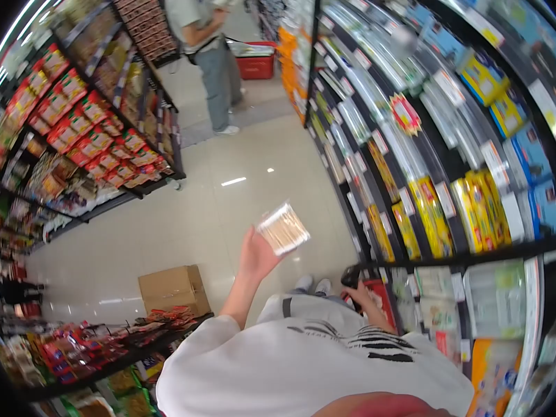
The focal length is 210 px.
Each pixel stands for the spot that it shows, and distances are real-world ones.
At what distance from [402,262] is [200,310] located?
47.98 inches

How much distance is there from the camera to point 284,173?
69.92 inches

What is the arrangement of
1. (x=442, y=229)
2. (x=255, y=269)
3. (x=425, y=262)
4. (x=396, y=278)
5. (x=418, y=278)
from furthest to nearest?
(x=396, y=278)
(x=418, y=278)
(x=425, y=262)
(x=442, y=229)
(x=255, y=269)

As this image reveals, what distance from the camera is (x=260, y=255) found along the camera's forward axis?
0.439 meters

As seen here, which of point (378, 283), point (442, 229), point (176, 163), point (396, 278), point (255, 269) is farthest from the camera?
point (176, 163)

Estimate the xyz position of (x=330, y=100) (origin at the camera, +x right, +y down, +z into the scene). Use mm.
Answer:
(286, -595, 1044)

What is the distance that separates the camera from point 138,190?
1514 mm

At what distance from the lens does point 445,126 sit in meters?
0.467

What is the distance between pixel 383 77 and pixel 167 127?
5.500 feet

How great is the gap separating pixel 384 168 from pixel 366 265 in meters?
0.698

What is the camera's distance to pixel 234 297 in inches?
16.94

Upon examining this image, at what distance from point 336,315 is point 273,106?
71.95 inches

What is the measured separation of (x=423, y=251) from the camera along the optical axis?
0.640 meters

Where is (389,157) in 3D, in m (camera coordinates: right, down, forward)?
(0.426, -0.192, 0.721)

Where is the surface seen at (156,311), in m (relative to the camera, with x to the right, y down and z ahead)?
(-0.770, 0.651, 1.071)

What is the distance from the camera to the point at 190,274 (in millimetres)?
1338

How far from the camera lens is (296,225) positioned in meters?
0.370

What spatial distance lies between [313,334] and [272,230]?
206 millimetres

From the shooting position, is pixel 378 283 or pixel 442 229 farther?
pixel 378 283

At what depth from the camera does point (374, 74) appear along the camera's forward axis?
1.925 ft

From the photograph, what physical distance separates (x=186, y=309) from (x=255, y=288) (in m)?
0.890

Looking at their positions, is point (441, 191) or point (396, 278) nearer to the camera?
point (441, 191)

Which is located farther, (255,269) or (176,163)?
(176,163)
